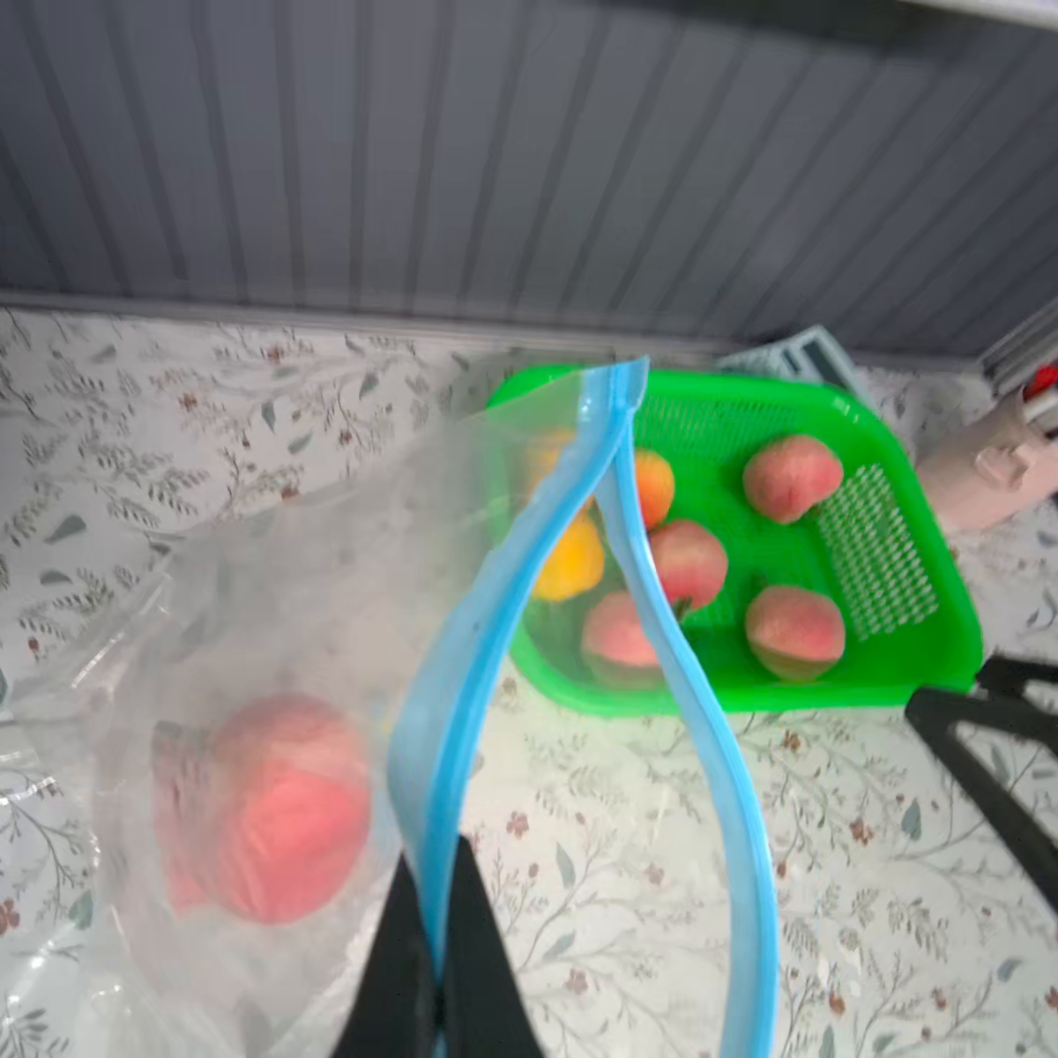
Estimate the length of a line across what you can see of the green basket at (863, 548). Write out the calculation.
Actual size ≈ 25.6 cm
Opposite edges: (769, 380), (850, 705)
Size in pixels = sqrt((850 - 769)^2 + (705 - 380)^2) = 335 px
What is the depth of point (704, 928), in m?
0.421
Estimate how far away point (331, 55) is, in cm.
42.2
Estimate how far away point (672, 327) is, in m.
0.671
